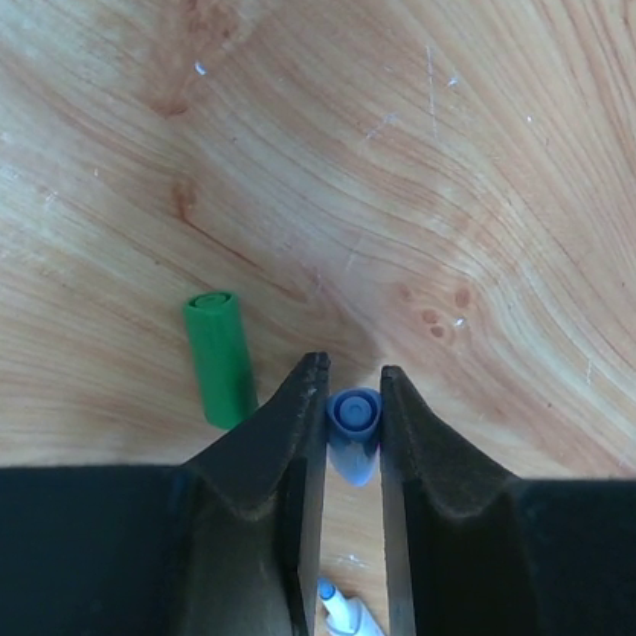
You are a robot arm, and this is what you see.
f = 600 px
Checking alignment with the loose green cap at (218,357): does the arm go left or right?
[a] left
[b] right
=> [a] left
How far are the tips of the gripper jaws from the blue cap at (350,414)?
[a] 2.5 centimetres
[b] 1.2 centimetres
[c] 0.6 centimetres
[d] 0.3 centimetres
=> [a] 2.5 centimetres
